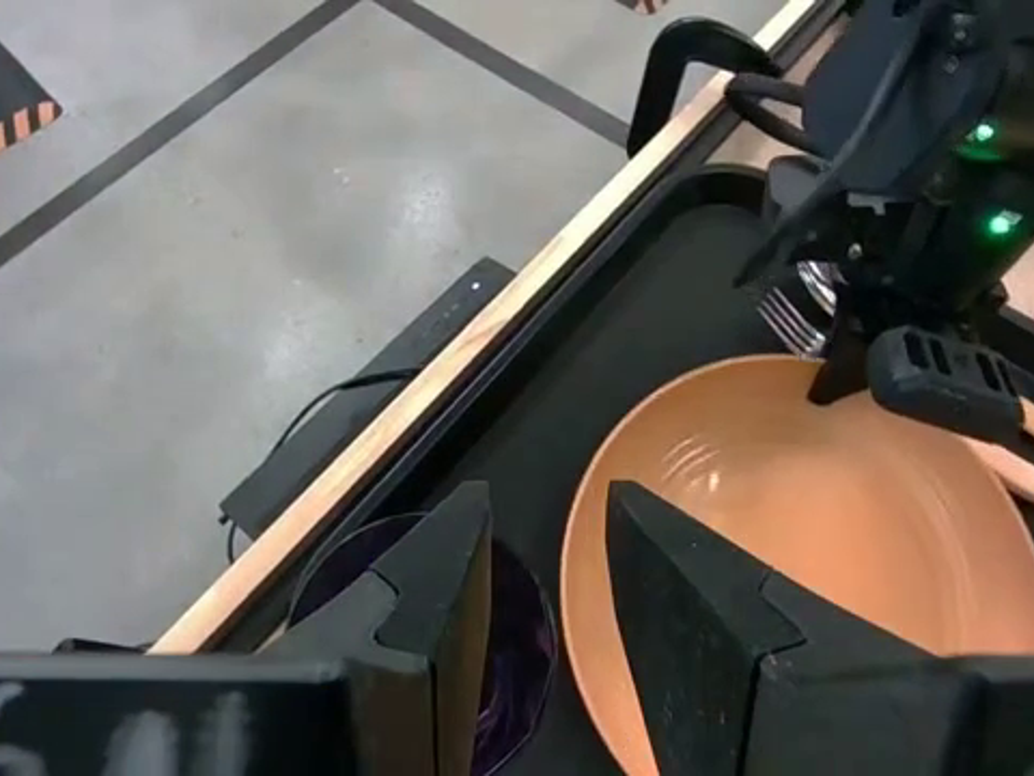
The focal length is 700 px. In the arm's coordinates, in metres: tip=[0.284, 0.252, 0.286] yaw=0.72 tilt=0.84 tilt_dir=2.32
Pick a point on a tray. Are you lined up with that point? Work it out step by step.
Tray: at (645, 315)
Spot straight below the gripper: (533, 694)
Gap right in the picture ≈ 0.082 m
Gap up in the picture ≈ 0.236 m
Picture right, in the arm's axes = (cos(yaw), sin(yaw)) = (cos(0.72), sin(0.72)) = (0.752, 0.659)
Picture up, in the arm's axes = (-sin(yaw), cos(yaw)) = (-0.659, 0.752)
Move = gap right × picture right + gap up × picture up = 0.082 × (0.752, 0.659) + 0.236 × (-0.659, 0.752) = (-0.094, 0.232) m
New position = tip + move = (0.284, 0.252) + (-0.094, 0.232) = (0.190, 0.484) m
Distance to move = √((-0.094)² + 0.232²) = 0.250 m
Lined up (within 0.02 m)? 0.250 ≥ 0.02, so no
